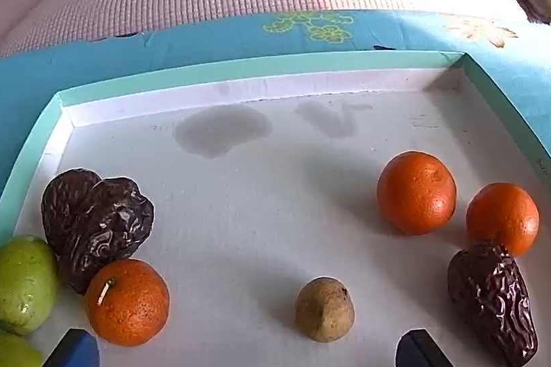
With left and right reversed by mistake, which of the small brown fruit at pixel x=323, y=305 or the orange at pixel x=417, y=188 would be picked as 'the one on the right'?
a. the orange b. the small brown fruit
b
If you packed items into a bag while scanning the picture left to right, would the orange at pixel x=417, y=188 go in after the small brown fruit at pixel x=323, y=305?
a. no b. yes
b
